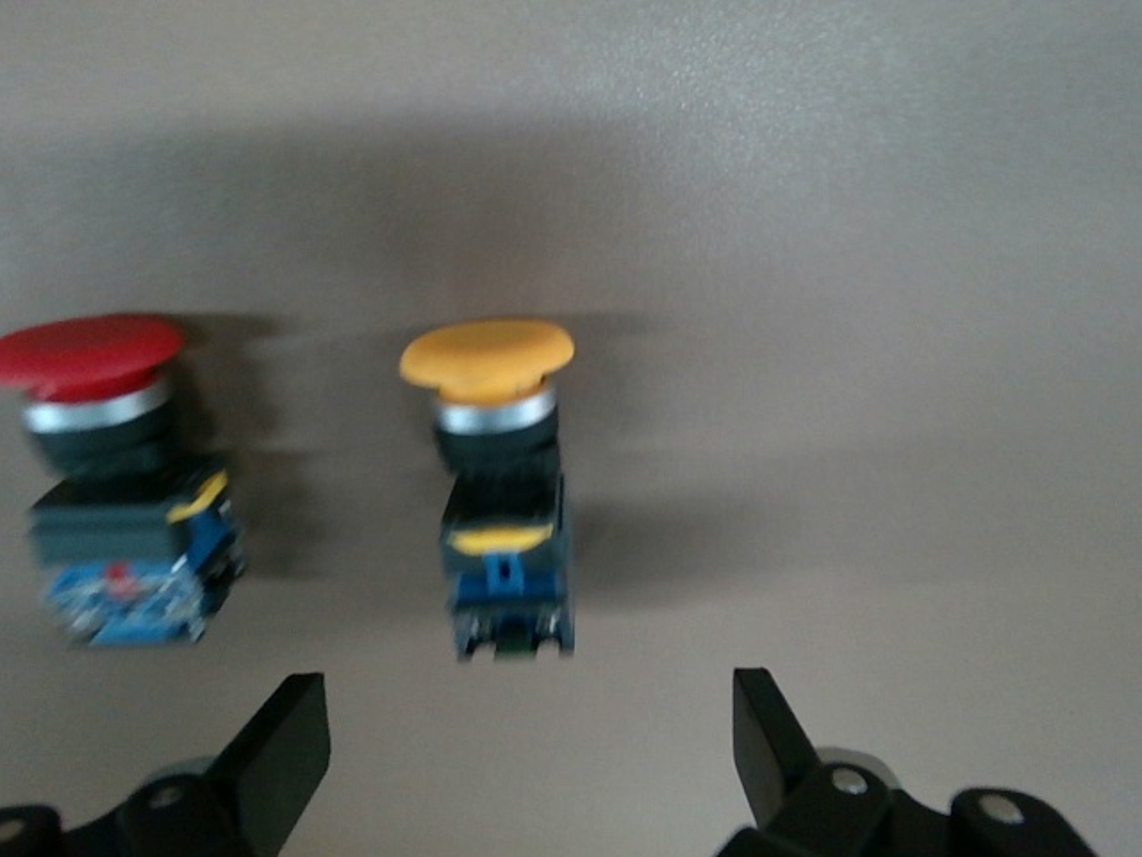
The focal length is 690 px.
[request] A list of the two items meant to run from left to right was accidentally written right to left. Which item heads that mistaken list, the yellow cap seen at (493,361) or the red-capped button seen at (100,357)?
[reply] the yellow cap
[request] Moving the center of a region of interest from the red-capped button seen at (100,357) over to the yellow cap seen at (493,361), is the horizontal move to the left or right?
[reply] right
